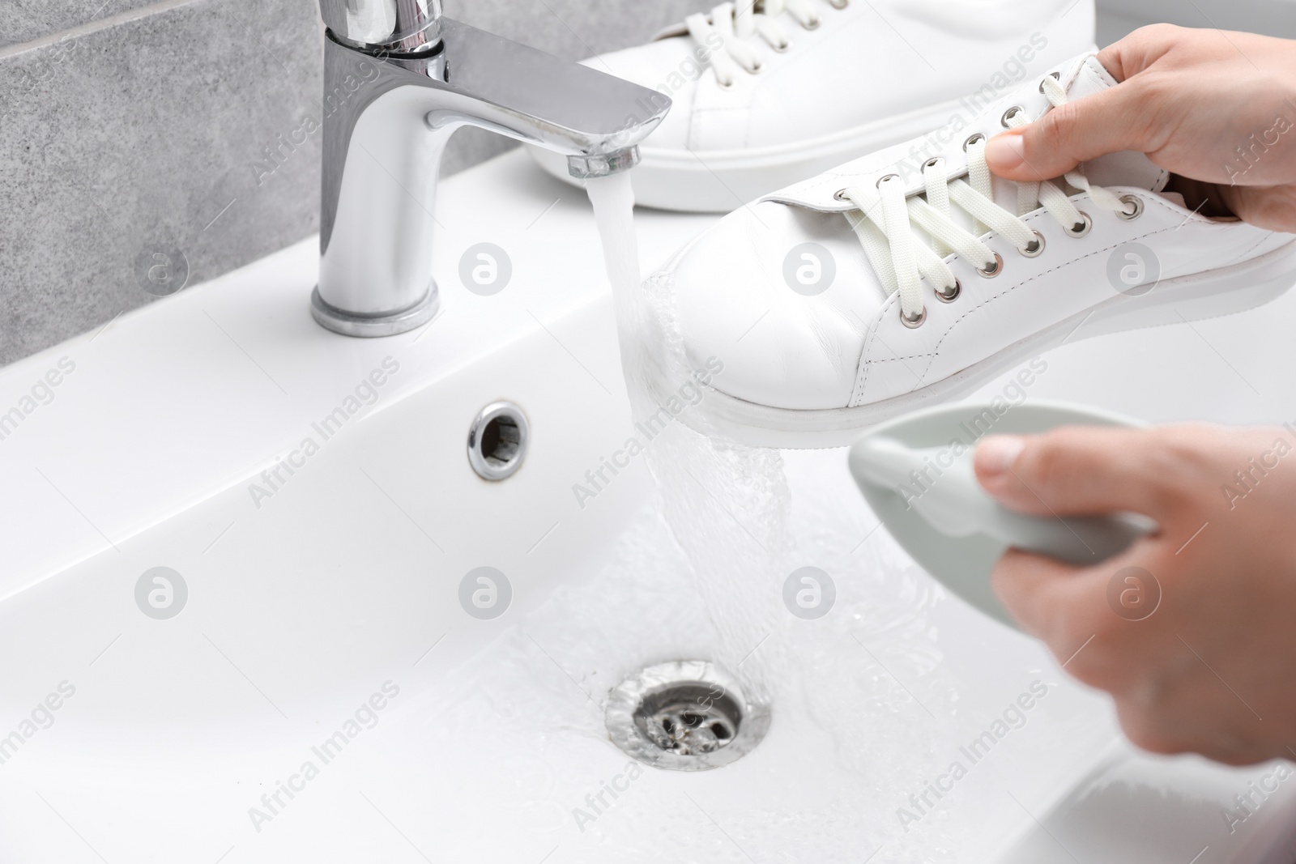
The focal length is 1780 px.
<question>Measure longest side of the drain strainer. Answer in inches. Leave out the unit.</question>
<answer>2.5</answer>
<question>In this picture, how far from the camera is the faucet spout? Answer in inches. Leave out the unit.</question>
<answer>25.1</answer>
<question>How wide must the gripper open to fit around the sneaker toe cap at (777, 306)? Answer in inches. Leave out the unit.</question>
<answer>3.1</answer>
<question>Is it the sneaker toe cap at (777, 306) or the rubber sole at (753, 166) that's farther from the camera?</question>
<answer>rubber sole</answer>
<question>how long is the running water stream actually, not in the image
Answer in inches. Leave out the unit.</question>
<answer>8.1</answer>
